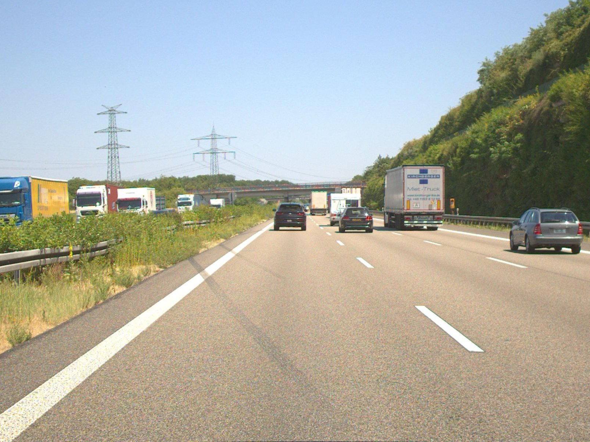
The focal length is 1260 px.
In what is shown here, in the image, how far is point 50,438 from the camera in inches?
327

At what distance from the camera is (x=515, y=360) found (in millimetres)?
12390

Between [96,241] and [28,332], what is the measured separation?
1219 cm

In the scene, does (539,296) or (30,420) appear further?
(539,296)

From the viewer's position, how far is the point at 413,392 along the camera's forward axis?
407 inches

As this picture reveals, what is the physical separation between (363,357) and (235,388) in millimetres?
2438

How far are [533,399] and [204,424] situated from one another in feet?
8.98

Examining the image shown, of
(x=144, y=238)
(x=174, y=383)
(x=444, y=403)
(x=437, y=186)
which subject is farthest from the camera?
(x=437, y=186)

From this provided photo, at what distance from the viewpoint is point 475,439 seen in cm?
830

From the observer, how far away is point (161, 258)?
102 ft

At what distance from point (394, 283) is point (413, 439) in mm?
16205

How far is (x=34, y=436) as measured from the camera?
8.40m

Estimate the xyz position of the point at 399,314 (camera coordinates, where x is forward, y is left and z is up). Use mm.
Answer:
(17714, -1467, -1298)

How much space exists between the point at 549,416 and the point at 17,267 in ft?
41.1

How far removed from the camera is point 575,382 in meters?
11.0

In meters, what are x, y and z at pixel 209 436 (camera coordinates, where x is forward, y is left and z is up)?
(8.40, 0.57, -1.42)

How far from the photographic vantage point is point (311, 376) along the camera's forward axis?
37.0 feet

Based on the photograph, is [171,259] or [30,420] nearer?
[30,420]

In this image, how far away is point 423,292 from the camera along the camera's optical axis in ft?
72.3

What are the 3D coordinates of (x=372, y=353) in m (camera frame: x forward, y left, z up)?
(13.03, -0.80, -1.36)

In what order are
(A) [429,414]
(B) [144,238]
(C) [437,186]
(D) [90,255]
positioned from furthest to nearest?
(C) [437,186], (B) [144,238], (D) [90,255], (A) [429,414]

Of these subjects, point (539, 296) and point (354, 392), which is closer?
point (354, 392)

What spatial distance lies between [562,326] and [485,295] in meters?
5.00
